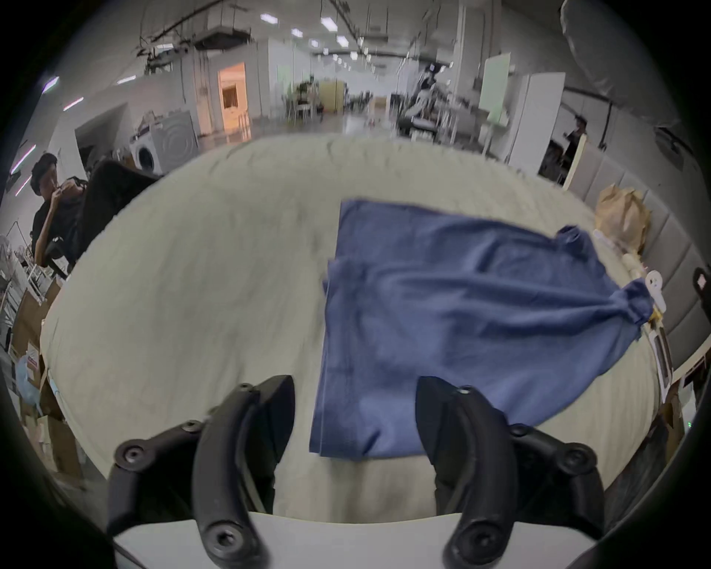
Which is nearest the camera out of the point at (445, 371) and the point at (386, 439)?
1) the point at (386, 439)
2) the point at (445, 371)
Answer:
1) the point at (386, 439)
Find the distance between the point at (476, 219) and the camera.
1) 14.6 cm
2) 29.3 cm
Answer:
2) 29.3 cm
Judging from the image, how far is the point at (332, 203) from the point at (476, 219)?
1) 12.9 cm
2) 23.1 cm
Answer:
2) 23.1 cm
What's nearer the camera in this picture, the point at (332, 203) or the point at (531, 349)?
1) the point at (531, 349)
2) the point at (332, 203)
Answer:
1) the point at (531, 349)
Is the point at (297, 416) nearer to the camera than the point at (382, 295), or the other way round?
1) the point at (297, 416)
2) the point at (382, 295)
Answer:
1) the point at (297, 416)
